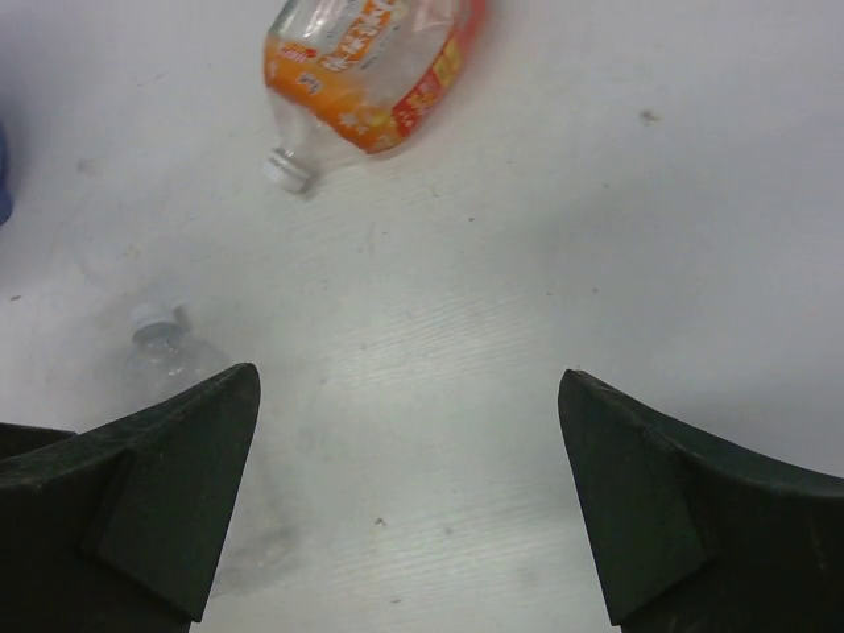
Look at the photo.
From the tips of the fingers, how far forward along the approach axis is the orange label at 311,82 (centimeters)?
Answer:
23.6 centimeters
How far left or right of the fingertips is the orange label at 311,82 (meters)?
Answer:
left by 0.064 meters
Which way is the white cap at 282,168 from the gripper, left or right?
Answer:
left
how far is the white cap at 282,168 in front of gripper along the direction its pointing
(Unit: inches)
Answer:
8.8 inches
